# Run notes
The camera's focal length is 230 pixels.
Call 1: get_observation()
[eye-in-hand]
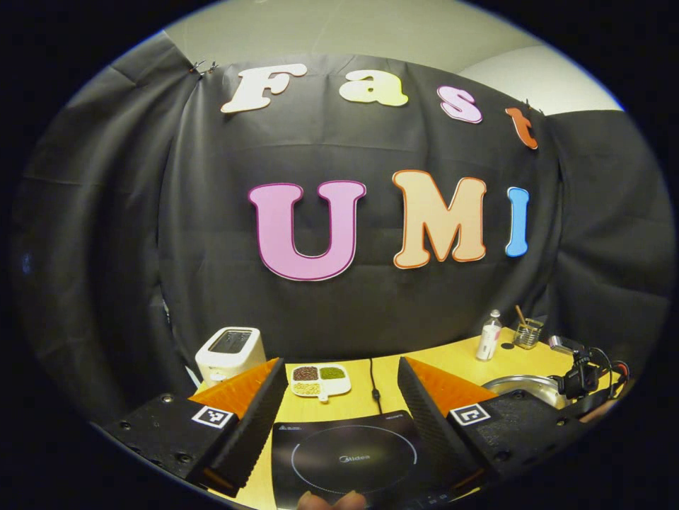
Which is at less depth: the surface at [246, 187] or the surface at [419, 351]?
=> the surface at [246, 187]
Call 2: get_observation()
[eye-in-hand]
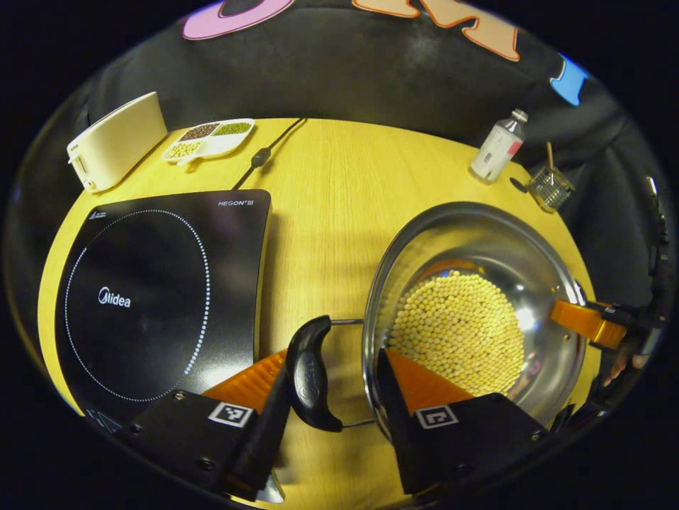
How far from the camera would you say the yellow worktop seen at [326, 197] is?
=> 26.2 cm
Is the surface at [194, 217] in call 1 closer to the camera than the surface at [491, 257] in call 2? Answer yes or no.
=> no
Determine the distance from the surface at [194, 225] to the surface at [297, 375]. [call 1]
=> 55.8 cm
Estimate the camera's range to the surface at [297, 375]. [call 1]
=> 52.1 cm
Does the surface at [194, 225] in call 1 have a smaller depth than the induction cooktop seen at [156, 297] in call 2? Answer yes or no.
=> no
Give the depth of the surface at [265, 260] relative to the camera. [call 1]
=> 58.2 cm
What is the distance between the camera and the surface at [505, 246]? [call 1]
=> 63.5 cm
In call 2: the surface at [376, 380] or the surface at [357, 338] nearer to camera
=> the surface at [376, 380]
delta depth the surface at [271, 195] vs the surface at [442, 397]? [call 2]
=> 17.9 cm
